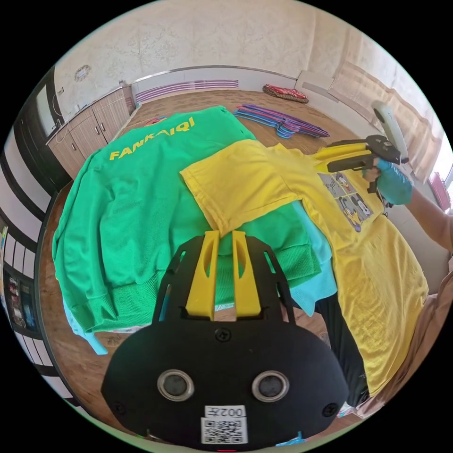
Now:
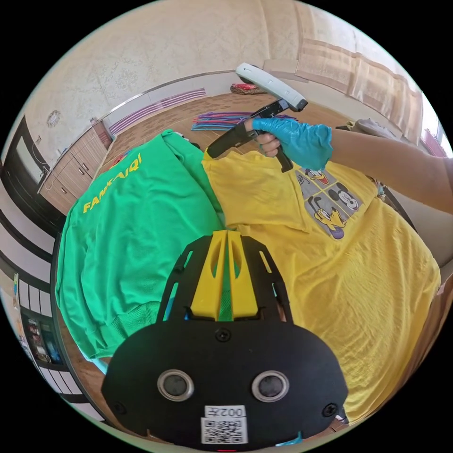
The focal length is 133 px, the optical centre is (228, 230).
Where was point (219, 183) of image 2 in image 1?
[280, 164]
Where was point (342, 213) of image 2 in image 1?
[360, 215]
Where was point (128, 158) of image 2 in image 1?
[172, 120]
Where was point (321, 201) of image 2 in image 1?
[347, 202]
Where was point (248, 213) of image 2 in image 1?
[306, 193]
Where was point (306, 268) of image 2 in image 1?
[340, 245]
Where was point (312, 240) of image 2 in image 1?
[343, 227]
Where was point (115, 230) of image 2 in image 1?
[164, 177]
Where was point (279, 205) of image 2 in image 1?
[323, 195]
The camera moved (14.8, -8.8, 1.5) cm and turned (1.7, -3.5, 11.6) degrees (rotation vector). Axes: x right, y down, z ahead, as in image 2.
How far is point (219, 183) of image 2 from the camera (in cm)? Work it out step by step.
Same point in image 1: (280, 164)
Lens distortion: too large to triangulate
Estimated depth ~ 31.0 cm
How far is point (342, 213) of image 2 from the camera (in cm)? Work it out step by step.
Same point in image 1: (360, 215)
Lens distortion: too large to triangulate
Estimated depth ~ 27.9 cm
